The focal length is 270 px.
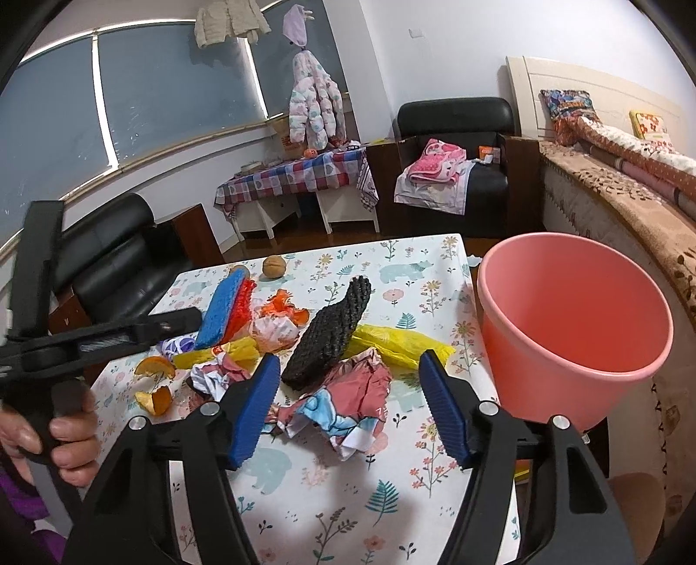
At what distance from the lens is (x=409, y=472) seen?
0.445 ft

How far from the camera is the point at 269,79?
192.4 cm

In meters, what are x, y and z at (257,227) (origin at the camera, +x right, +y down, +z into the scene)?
(-0.737, -0.477, 2.028)

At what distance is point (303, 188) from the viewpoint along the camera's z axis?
160.4 centimetres

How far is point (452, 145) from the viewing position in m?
1.319

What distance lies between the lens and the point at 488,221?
121.0cm

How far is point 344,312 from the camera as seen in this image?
200 millimetres

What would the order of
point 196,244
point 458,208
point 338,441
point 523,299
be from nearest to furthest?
point 338,441 < point 523,299 < point 196,244 < point 458,208

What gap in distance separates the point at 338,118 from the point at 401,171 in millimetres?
756

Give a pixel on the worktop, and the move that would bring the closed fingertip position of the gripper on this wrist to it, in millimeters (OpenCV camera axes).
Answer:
(331, 513), offset (-12, 103, -9)

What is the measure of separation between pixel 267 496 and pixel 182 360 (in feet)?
0.457

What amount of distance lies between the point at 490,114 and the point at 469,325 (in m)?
1.756

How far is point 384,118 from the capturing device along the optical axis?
1690 millimetres

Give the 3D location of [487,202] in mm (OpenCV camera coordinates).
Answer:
(680, -415, 1151)

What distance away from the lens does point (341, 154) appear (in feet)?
4.587

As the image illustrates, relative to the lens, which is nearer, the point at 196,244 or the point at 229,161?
the point at 196,244

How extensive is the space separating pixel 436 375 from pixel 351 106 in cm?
219.7

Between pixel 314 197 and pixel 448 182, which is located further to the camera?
pixel 314 197
